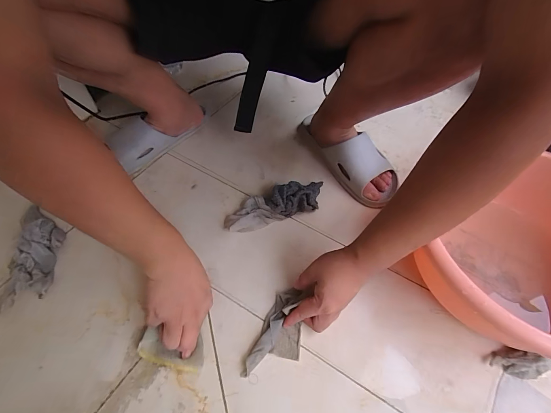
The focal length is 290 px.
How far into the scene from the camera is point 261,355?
377mm

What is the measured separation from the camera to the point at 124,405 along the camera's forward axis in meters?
0.352

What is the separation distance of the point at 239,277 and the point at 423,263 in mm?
273

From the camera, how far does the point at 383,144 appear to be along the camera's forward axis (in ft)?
2.080

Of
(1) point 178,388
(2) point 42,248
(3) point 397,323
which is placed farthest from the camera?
(2) point 42,248

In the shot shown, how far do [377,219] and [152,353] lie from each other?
0.326m

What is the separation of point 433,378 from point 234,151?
50.7 centimetres

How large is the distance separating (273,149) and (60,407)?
51.6 cm

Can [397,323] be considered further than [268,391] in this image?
Yes

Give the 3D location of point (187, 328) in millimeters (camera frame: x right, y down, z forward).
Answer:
(-109, 152, 361)

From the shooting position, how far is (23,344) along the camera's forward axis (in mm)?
390

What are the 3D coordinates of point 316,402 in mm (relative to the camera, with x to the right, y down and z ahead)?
(50, 242, 358)

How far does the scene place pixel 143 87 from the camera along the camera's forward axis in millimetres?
476

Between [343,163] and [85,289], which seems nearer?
[85,289]

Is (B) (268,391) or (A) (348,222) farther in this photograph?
(A) (348,222)

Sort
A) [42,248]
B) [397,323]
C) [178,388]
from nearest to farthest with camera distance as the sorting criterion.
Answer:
[178,388], [397,323], [42,248]

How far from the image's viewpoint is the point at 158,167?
58.4cm

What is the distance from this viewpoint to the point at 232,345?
394 millimetres

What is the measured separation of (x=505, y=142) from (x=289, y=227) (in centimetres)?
32.7

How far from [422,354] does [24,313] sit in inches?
21.74

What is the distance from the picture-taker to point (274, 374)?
375mm

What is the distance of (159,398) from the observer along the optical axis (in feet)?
1.171

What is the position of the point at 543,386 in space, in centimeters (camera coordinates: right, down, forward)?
(33.7, 22.6, 36.5)
